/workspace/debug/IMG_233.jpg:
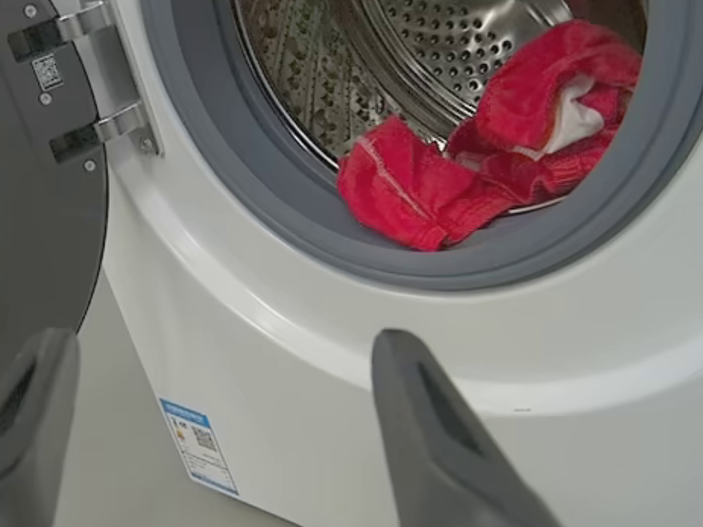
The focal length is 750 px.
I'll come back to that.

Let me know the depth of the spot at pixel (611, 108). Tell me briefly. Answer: 44.4 centimeters, roughly.
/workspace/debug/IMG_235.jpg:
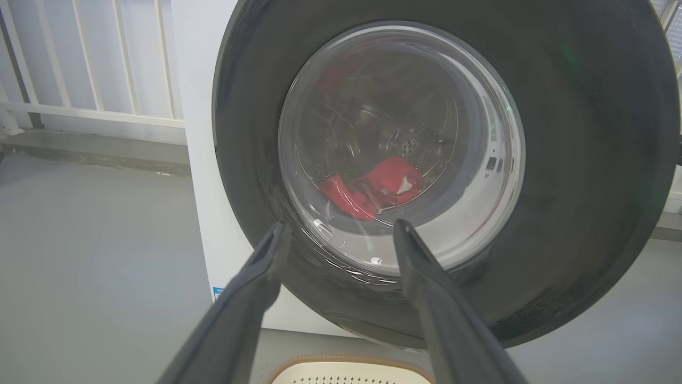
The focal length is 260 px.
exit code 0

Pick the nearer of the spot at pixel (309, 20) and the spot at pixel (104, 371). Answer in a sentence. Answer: The spot at pixel (309, 20) is closer to the camera.
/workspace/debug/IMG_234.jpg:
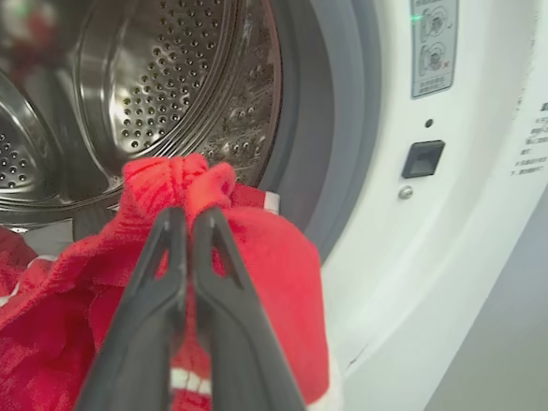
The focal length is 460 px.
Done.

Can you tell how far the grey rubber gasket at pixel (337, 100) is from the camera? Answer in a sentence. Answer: It's 21.5 centimeters away.
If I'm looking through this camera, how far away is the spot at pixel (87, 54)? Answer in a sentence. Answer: I'd estimate 45.0 centimeters.
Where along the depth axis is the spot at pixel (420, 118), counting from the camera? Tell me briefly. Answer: 24.7 centimeters from the camera.
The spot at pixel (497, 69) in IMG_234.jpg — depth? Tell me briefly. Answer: Maybe 24.0 centimeters.
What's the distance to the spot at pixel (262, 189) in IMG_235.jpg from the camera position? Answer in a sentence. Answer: Its depth is about 40.8 centimeters.
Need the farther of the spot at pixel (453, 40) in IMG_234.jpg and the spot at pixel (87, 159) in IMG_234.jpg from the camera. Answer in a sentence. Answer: The spot at pixel (87, 159) in IMG_234.jpg is further.
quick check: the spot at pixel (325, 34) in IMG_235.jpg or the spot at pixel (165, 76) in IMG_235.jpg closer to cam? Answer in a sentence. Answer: I'd say the spot at pixel (325, 34) in IMG_235.jpg.
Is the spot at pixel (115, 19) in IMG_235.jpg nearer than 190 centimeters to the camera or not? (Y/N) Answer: Y.
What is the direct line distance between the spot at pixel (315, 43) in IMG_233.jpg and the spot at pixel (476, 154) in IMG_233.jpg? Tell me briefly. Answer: 22.9 centimeters or so.
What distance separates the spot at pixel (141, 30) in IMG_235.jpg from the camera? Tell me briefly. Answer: 96.3 centimeters from the camera.
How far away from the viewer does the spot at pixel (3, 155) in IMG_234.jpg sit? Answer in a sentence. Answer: The spot at pixel (3, 155) in IMG_234.jpg sits about 48.2 centimeters away.
